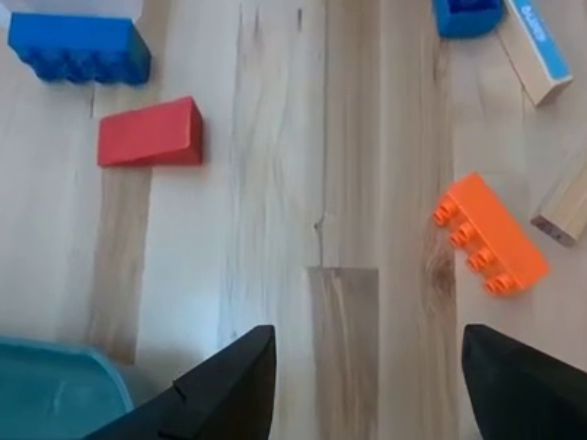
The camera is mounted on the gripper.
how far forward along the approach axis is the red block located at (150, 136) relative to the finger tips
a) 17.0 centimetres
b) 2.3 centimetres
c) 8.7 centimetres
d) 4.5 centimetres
a
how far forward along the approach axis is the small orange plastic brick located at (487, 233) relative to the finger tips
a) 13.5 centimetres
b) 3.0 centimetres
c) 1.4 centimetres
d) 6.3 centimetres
a
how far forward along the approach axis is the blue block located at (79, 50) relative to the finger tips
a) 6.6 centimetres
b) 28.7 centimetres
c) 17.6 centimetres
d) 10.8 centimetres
c
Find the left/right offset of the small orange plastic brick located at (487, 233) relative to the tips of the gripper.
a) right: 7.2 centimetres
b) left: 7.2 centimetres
a
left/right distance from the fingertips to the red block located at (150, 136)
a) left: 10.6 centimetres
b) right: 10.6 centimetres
a
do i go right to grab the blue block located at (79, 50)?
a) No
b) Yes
a
